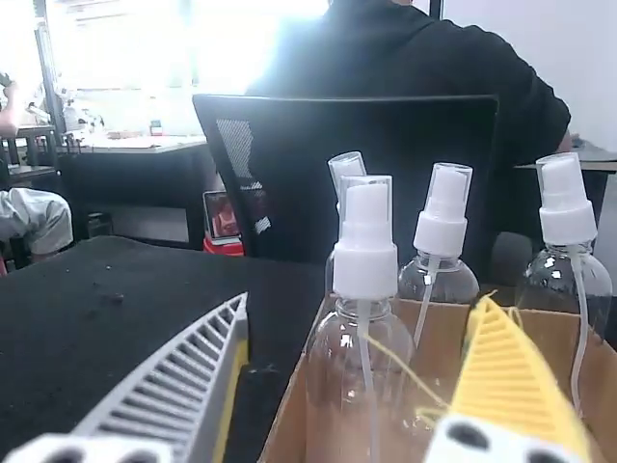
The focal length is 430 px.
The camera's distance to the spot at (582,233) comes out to 24 cm.
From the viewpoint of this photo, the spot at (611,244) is 151 cm away.
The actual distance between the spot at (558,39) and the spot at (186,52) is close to 206 cm.
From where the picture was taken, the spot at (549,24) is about 165 cm away.
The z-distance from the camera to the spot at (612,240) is 151 cm.
